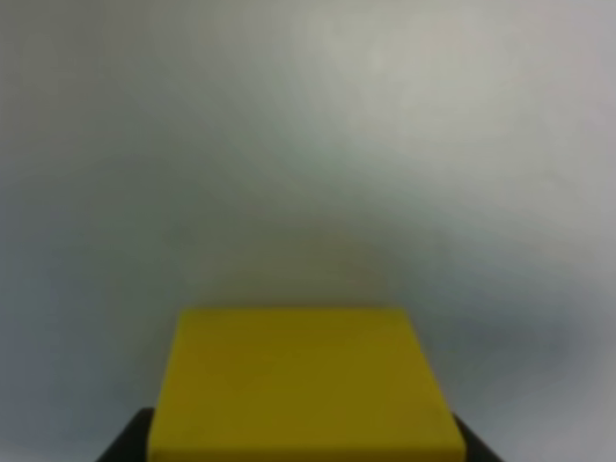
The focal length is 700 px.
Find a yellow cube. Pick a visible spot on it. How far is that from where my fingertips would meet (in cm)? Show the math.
Where the fingertips would meet: at (297, 436), depth ≈ 12.4 cm
Yellow cube: at (303, 423), depth ≈ 9.3 cm
Ahead = object depth - fingertip depth = 9.3 - 12.4 = -3.1 cm
Right of the fingertips ≈ 0.0 cm
Down from the fingertips ≈ -0.9 cm
Straight-line distance = √(ahead² + right² + down²) = √((-3.1)² + 0.0² + (-0.9)²) = 3.2 cm
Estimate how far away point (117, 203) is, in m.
0.117
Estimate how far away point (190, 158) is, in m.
0.115
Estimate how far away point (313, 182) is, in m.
0.119
